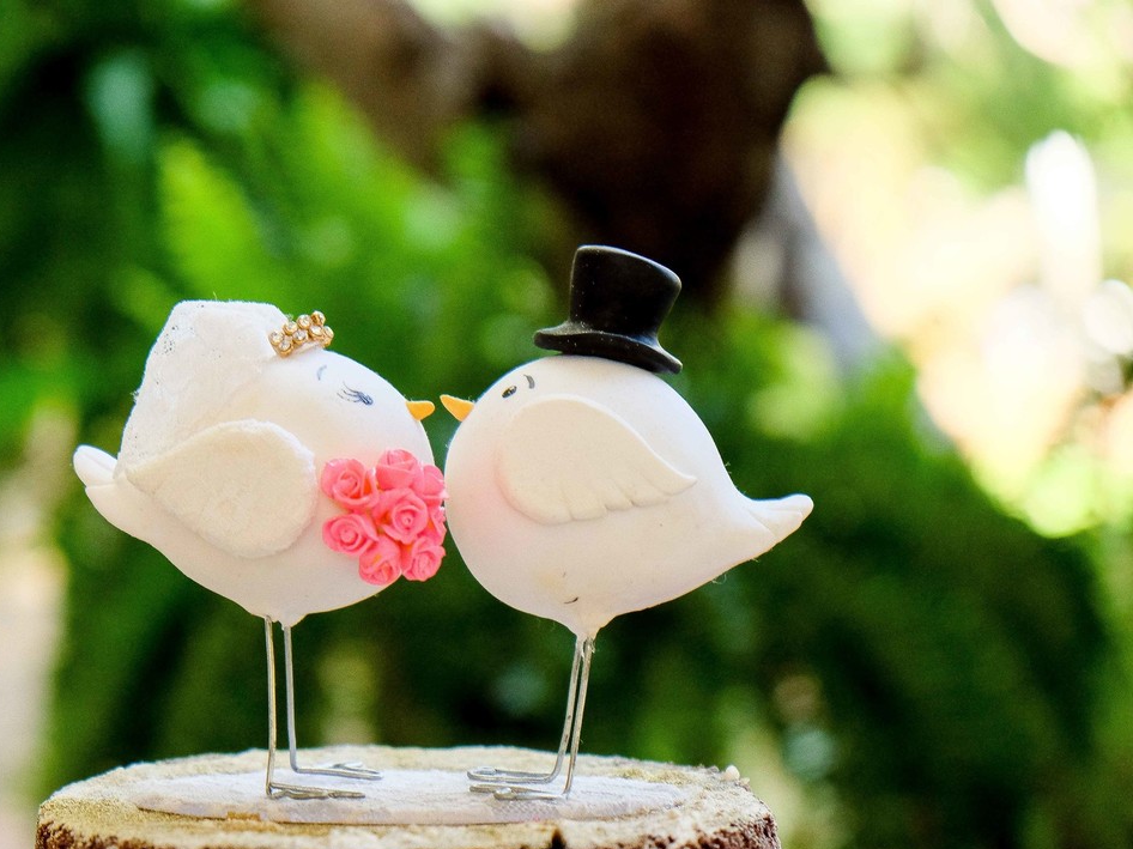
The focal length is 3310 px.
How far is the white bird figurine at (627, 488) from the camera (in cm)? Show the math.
Opposite edges: (575, 254), (575, 775)
Actual size ≈ 10.5 cm
Size in the image = 775 - 254 = 521 px
Depth = focal length × actual size / size in the image = 3310 × 10.5 / 521 = 66.7 cm
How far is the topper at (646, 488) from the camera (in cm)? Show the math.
Opposite edges: (574, 258), (574, 777)
Actual size ≈ 10.4 cm
Size in the image = 777 - 258 = 519 px
Depth = focal length × actual size / size in the image = 3310 × 10.4 / 519 = 66.3 cm
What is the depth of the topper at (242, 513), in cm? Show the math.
Opposite edges: (141, 381), (380, 777)
Actual size ≈ 9.3 cm
Size in the image = √((380 - 141)² + (777 - 381)²) = 463 px
Depth = focal length × actual size / size in the image = 3310 × 9.3 / 463 = 66.5 cm
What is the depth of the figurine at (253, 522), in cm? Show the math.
Opposite edges: (142, 377), (379, 774)
Actual size ≈ 9.3 cm
Size in the image = √((379 - 142)² + (774 - 377)²) = 462 px
Depth = focal length × actual size / size in the image = 3310 × 9.3 / 462 = 66.6 cm
